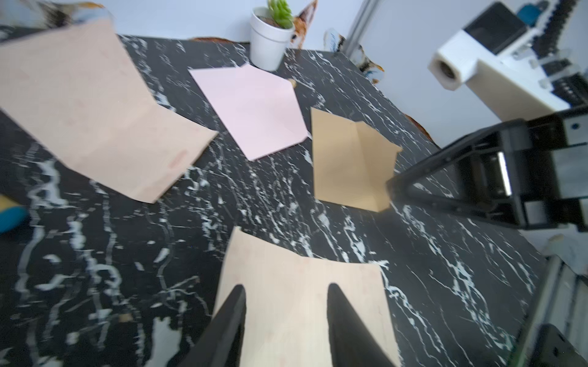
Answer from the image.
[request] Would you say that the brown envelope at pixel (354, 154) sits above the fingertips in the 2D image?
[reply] yes
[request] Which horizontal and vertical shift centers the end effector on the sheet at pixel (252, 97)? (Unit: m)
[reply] left by 0.068 and up by 0.041
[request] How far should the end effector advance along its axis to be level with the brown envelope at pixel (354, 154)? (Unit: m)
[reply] 0.311
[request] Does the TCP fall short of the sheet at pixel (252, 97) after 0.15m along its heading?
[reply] yes
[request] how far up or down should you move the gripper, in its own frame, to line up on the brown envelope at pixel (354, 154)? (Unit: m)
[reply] down by 0.052
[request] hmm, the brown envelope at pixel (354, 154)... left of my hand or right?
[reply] right
